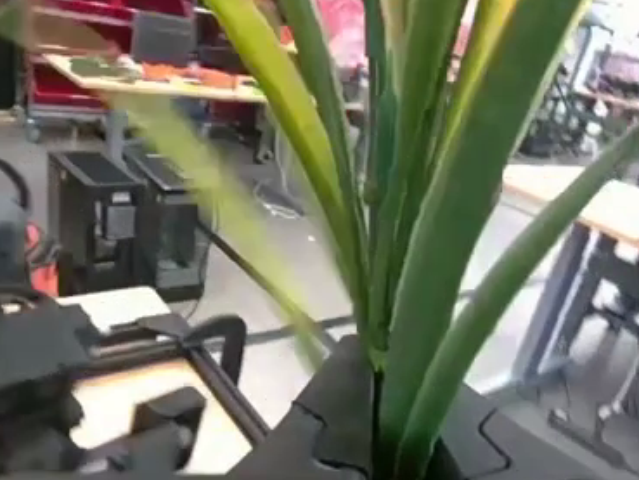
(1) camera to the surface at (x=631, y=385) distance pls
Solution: 7.8 feet
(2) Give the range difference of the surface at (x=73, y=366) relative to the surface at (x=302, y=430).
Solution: 0.6 feet
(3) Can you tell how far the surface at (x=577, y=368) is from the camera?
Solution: 8.2 feet
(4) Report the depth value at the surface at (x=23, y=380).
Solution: 0.7 feet
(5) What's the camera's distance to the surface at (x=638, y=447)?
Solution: 6.7 feet
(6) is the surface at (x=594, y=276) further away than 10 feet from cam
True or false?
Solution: false
